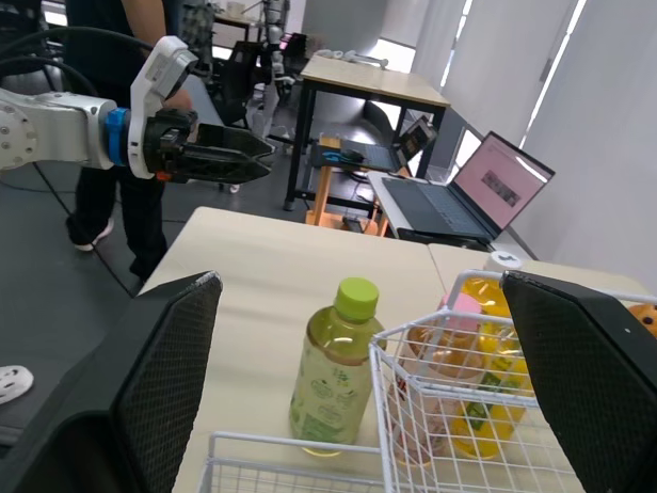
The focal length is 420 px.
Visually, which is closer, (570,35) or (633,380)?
(633,380)

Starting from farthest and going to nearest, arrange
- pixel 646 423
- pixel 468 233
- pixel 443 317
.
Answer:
1. pixel 468 233
2. pixel 443 317
3. pixel 646 423

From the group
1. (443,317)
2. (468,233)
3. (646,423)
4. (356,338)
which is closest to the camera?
(646,423)

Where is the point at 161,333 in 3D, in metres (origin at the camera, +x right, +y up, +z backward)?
(-0.027, -0.014, -0.068)

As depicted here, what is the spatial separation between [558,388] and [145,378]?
7.4 centimetres

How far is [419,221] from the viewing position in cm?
107.7

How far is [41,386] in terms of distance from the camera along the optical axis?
1163 millimetres

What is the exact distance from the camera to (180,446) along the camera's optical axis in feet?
0.25

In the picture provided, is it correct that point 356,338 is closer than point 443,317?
No

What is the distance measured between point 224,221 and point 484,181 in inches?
31.13

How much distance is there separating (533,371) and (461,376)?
0.768ft

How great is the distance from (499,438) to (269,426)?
0.20 metres

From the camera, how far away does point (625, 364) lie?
6.2 centimetres

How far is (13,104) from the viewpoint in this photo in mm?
319

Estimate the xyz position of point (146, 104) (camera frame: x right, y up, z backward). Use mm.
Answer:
(-148, 116, -339)

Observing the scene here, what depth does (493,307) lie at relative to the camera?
1.126ft

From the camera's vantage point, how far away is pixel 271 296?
52.2cm

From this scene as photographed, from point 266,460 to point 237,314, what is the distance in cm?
17.9

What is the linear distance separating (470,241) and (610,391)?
3.402 feet

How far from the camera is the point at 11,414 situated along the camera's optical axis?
1080mm

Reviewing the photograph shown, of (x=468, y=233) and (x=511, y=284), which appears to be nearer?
(x=511, y=284)

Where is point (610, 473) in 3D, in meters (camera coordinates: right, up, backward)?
(0.045, -0.036, -0.066)

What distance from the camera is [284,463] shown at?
0.34 m
